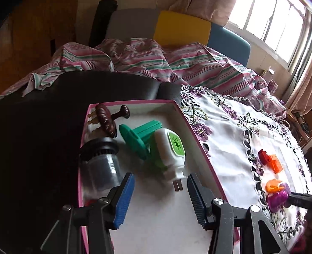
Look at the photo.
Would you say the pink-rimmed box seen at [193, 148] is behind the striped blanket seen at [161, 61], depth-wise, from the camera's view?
Nope
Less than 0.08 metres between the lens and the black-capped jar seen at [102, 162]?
Nope
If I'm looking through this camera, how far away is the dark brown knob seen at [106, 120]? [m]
0.188
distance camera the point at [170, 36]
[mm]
753
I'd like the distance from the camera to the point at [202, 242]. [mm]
118
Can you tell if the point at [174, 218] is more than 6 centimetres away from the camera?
Yep
